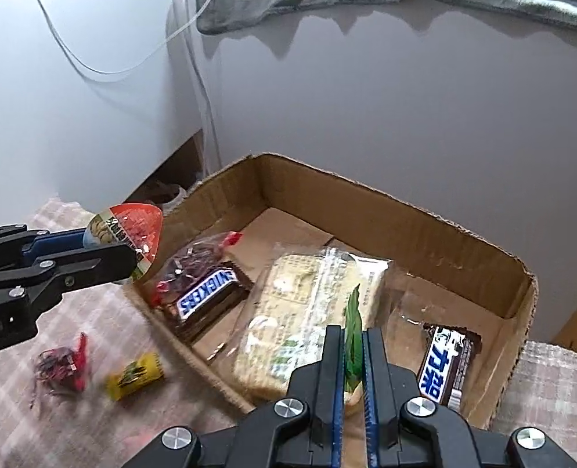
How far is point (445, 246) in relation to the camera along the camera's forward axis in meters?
0.237

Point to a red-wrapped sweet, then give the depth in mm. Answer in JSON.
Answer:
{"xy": [58, 367], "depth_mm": 228}

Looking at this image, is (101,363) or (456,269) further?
(101,363)

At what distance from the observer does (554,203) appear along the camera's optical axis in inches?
20.53

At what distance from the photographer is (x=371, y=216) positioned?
27.1 centimetres

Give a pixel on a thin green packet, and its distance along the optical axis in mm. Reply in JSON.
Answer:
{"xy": [355, 337], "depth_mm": 117}

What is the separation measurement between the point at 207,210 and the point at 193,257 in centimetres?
5.3

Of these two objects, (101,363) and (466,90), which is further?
(466,90)

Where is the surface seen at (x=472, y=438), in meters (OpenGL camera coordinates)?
(0.037, -0.043, -0.059)

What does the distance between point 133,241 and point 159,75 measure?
588 mm

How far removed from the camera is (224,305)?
0.878ft

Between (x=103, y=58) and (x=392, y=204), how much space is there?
0.552 metres

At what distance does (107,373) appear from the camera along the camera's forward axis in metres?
0.252

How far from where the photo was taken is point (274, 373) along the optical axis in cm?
20.0

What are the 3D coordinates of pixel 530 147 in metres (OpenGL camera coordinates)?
(0.397, 0.151, -0.485)

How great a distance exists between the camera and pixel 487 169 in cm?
55.3

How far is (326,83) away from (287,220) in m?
0.367

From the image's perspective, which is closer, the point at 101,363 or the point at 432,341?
the point at 432,341

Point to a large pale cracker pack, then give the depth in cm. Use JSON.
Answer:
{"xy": [300, 309], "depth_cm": 22.4}

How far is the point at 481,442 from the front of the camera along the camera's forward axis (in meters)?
0.061
